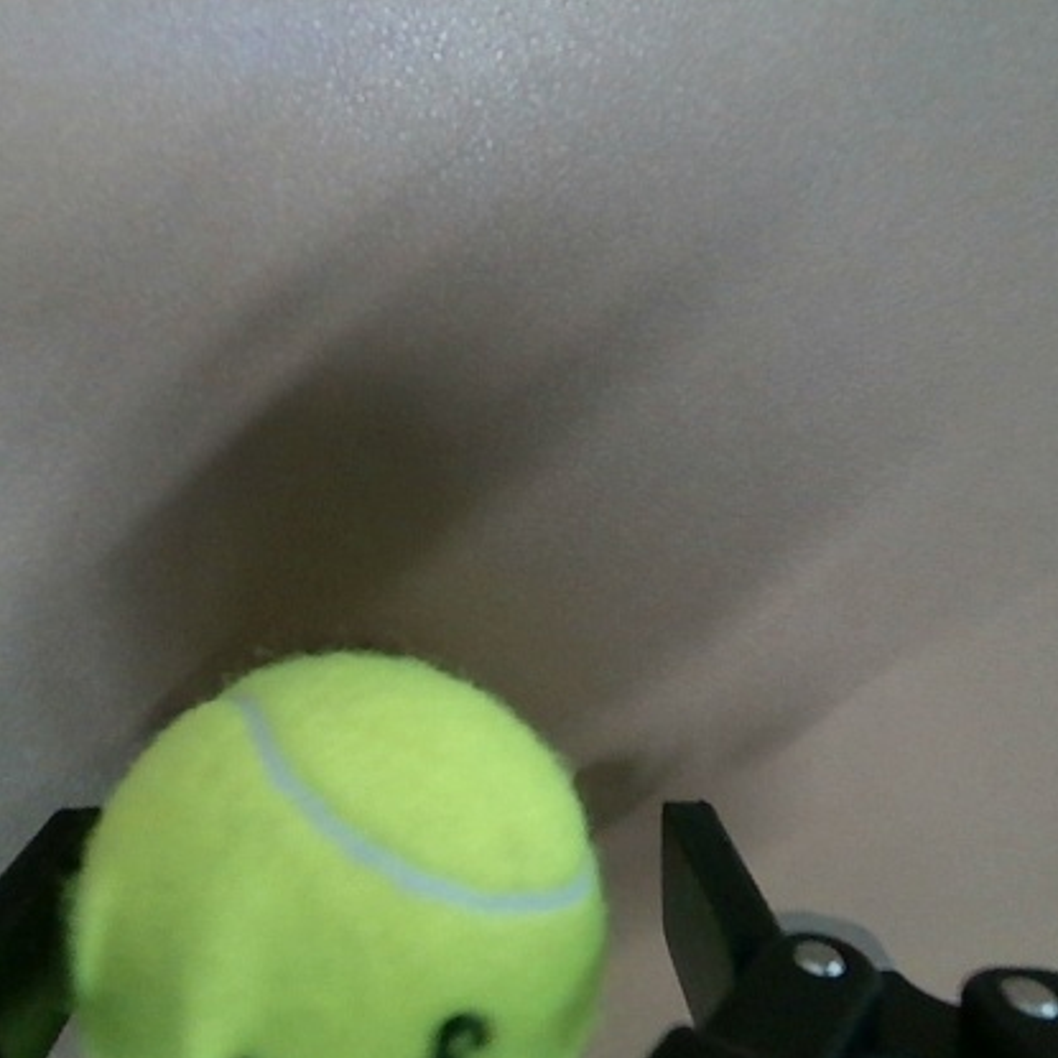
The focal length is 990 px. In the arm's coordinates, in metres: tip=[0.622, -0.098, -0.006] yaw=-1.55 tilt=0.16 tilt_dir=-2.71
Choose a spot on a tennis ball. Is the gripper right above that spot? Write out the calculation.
Tennis ball: at (340, 873)
Going straight down, the gripper lands at: (386, 819)
Error right in the picture ≈ -0.005 m
Error up in the picture ≈ 0.029 m (measured in the arm's xy plane; from this camera angle, the point appears below the landing spot)
Picture right, in the arm's axes = (cos(yaw), sin(yaw)) = (cos(-1.55), sin(-1.55)) = (0.021, -1.000)
Picture up, in the arm's axes = (-sin(yaw), cos(yaw)) = (1.000, 0.021)
Move = error right * picture right + error up * picture up = -0.005 * (0.021, -1.000) + 0.029 * (1.000, 0.021) = (0.029, 0.006) m
Target = tip + move = (0.622, -0.098) + (0.029, 0.006) = (0.651, -0.092) m
Distance to move = sqrt(0.029^2 + 0.006^2) = 0.030 m
Lined up (within 0.02 m)? 0.030 >= 0.02, so no
